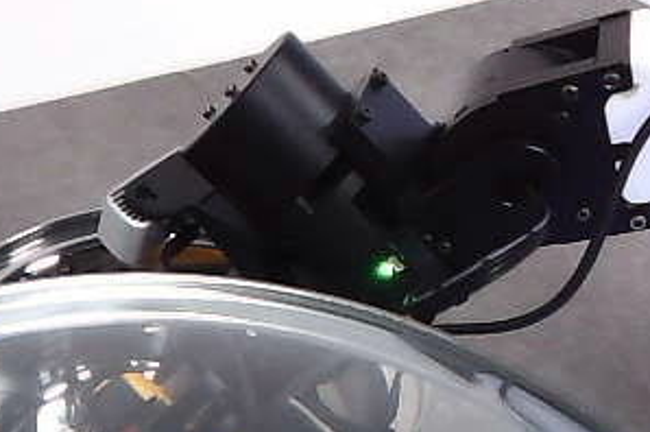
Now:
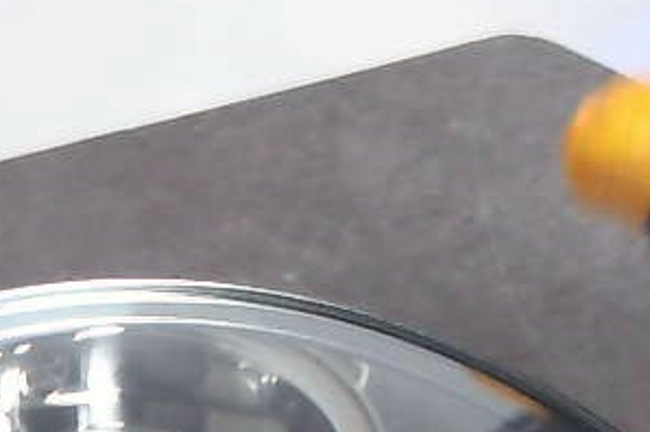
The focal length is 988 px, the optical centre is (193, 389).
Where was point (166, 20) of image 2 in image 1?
out of view
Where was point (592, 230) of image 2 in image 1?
hidden
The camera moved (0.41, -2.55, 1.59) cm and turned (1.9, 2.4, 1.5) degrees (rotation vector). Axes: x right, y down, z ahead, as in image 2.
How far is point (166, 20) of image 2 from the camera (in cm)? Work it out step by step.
In image 1: out of view, so can't triangulate
Depth by eye ≈ 91.4 cm
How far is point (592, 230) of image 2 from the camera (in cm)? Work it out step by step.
In image 1: hidden, so can't triangulate
Depth by eye ≈ 84.1 cm
